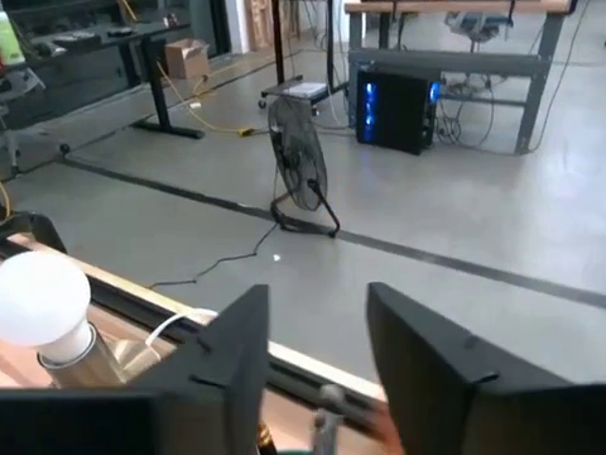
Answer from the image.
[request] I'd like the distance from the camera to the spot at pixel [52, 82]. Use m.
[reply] Close to 3.166 m.
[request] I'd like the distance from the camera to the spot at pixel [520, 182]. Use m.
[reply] Close to 2.263 m.
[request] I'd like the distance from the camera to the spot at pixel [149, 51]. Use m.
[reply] Close to 2.751 m.
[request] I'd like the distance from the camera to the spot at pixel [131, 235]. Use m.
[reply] Close to 1.999 m.
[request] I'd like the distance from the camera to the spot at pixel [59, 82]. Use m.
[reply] Close to 3.213 m.
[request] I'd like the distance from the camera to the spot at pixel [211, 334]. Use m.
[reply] Close to 0.074 m.
